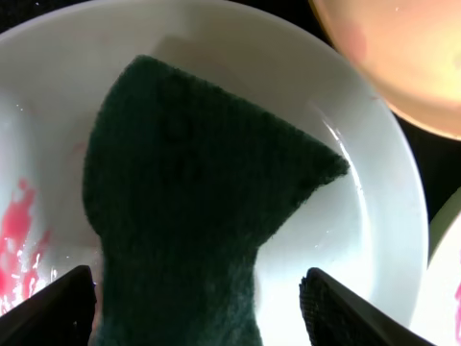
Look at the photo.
Q1. What's the image-vertical offset of the dark green sponge at (x=196, y=183) from the gripper's line in the wrist camera?
A1. 0.033m up

